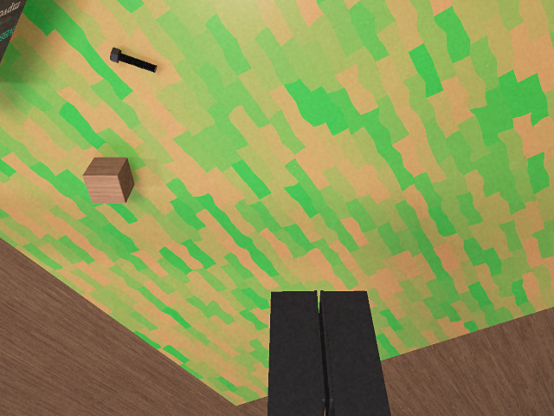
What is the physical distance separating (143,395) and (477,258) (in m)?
2.447

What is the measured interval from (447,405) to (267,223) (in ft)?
8.365

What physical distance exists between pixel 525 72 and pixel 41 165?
1.302 feet

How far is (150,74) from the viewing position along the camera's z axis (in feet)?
1.038

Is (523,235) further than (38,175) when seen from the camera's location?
Yes

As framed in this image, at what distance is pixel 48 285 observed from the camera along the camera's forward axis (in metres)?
1.842

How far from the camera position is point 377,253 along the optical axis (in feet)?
1.411

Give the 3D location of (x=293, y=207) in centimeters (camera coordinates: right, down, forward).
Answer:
(1.5, 0.0, 39.4)

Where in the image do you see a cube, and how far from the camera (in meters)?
(109,179), 0.342 meters

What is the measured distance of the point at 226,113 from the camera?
335 millimetres

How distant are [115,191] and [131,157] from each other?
0.109 ft

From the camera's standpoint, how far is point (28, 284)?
1.840 meters

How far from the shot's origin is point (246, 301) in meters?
0.480

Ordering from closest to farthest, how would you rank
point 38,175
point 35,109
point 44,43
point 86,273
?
point 44,43
point 35,109
point 38,175
point 86,273

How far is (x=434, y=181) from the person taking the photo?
1.227 feet

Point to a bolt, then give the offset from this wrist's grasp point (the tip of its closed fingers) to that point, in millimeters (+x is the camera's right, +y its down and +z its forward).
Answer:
(131,60), offset (-118, -139, 159)

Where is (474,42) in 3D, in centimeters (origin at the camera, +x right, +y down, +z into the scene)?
(14.0, -11.7, 29.9)

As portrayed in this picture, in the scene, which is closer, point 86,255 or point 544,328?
point 86,255

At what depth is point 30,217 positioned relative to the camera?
405mm
